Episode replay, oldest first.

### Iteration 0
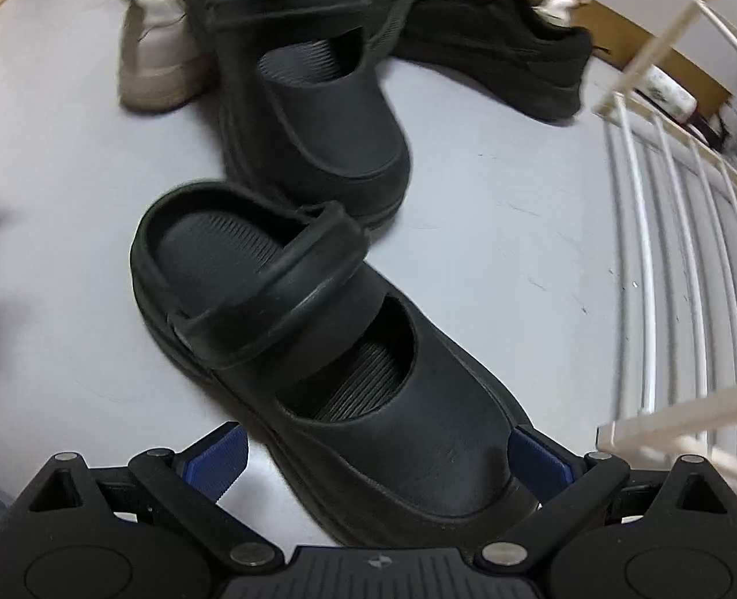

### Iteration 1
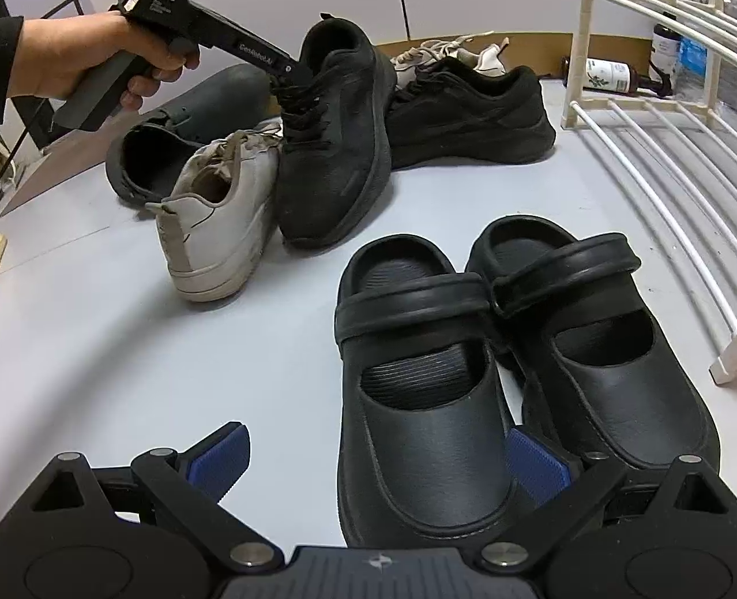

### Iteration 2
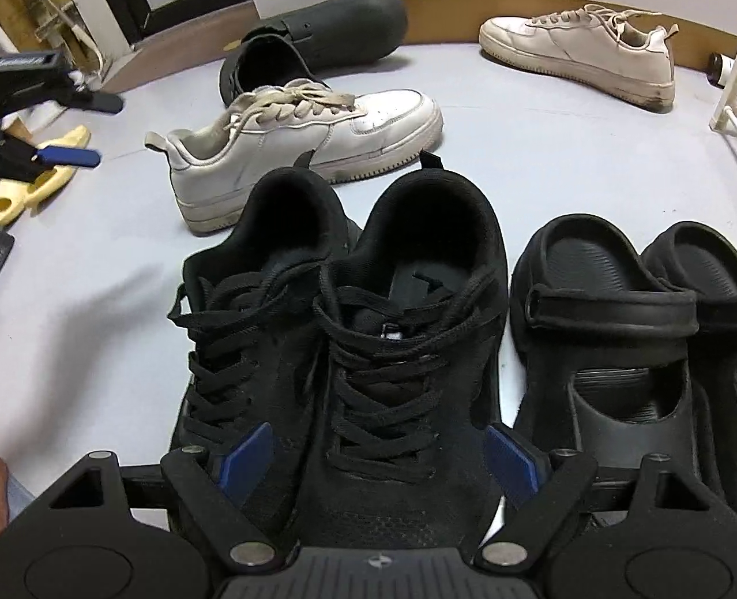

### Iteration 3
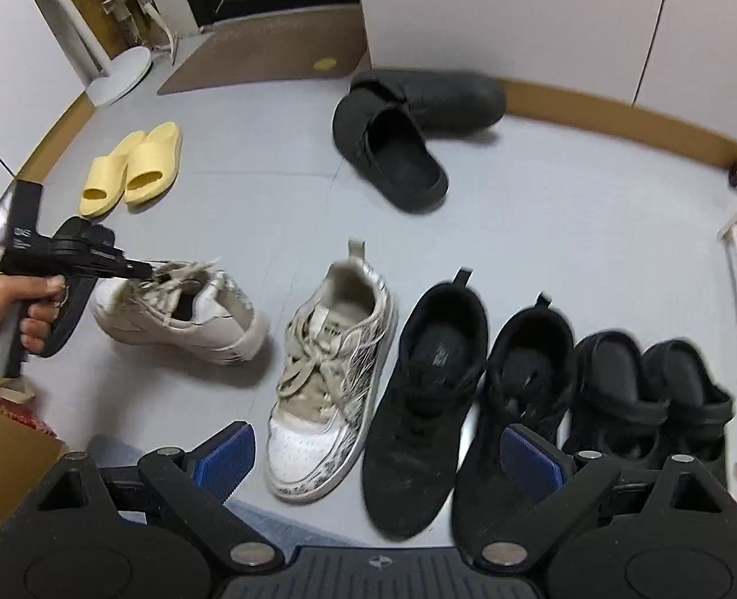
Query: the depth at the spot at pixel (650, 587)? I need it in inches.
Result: 1.5
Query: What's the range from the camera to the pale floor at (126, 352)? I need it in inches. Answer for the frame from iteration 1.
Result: 15.2
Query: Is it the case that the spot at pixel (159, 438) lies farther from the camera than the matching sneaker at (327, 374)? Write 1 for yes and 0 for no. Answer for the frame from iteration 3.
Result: 1
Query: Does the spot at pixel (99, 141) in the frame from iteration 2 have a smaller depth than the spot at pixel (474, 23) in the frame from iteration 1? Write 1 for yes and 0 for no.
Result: 0
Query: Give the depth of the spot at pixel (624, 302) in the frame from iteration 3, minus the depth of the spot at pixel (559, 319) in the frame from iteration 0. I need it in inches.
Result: 9.5
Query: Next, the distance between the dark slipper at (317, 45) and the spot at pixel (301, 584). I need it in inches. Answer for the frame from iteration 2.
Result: 25.0
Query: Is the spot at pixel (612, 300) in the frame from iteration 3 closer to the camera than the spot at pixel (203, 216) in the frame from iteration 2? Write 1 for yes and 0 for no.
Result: 0
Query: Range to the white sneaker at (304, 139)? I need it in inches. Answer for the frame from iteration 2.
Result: 14.7
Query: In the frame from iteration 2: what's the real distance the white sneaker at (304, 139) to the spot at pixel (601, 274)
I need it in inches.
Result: 10.9
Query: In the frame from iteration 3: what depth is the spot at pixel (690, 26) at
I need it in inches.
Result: 16.6
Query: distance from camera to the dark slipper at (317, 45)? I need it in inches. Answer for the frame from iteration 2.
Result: 21.0
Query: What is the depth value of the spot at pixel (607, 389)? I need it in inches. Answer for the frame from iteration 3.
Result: 17.0
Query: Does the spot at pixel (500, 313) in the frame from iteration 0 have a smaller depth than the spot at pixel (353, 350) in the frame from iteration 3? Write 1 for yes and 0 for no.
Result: 1
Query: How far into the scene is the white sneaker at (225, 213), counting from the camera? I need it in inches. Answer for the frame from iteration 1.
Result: 14.6
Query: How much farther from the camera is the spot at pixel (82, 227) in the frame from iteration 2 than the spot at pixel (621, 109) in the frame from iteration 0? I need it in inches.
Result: 5.2
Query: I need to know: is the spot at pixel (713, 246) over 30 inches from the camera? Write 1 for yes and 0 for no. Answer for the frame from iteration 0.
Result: 0
